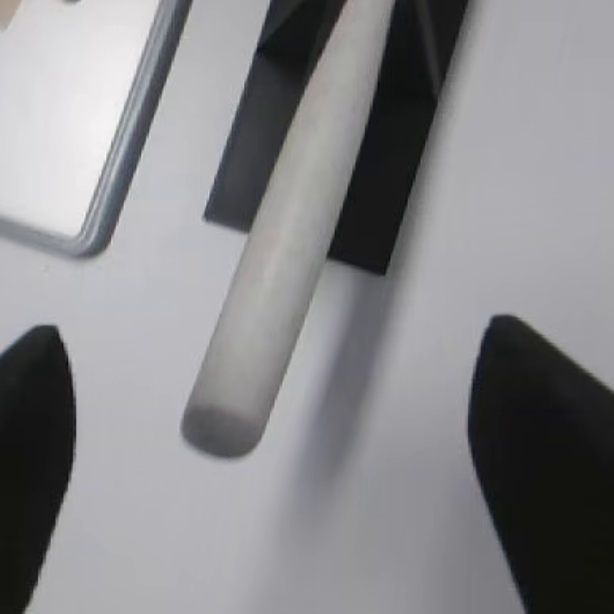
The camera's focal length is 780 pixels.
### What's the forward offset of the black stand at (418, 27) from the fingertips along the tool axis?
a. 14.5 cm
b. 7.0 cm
a

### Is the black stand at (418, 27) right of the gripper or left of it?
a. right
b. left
a

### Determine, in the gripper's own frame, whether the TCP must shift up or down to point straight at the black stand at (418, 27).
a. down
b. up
b

